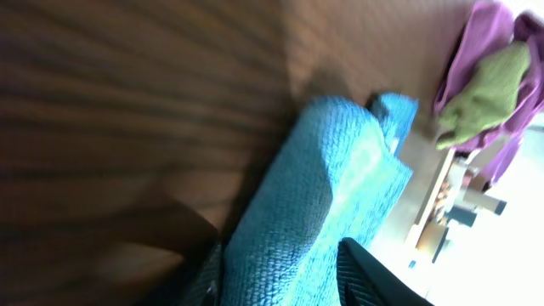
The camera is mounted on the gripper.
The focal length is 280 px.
Hey, is the cloth at pixel (480, 109) within 400 millimeters of your fingertips right now?
A) Yes
B) No
Answer: A
